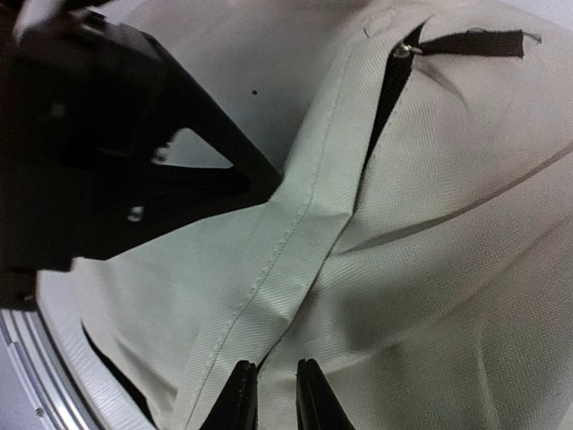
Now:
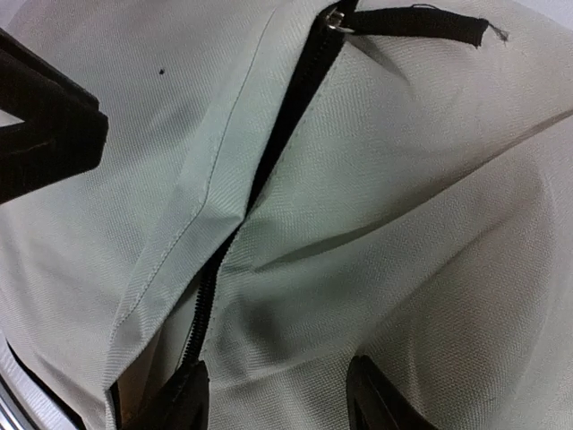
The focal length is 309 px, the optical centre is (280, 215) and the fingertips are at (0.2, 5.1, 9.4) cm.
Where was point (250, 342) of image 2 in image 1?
[330, 332]
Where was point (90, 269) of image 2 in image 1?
[181, 257]
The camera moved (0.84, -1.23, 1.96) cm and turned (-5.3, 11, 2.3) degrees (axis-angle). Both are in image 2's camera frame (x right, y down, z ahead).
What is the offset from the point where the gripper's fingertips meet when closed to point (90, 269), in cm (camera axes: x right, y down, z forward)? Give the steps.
In image 1: (181, 257)
Lens distortion: too large to triangulate
Estimated depth ≈ 11.6 cm
Right of the camera ≈ -8.2 cm
Down from the camera ≈ 2.3 cm
From the fingertips = (right, down, depth) − fingertips = (-8.2, 2.3, 11.6) − (0.2, 5.1, 9.4) = (-8.4, -2.8, 2.2) cm
Between the fingers? no
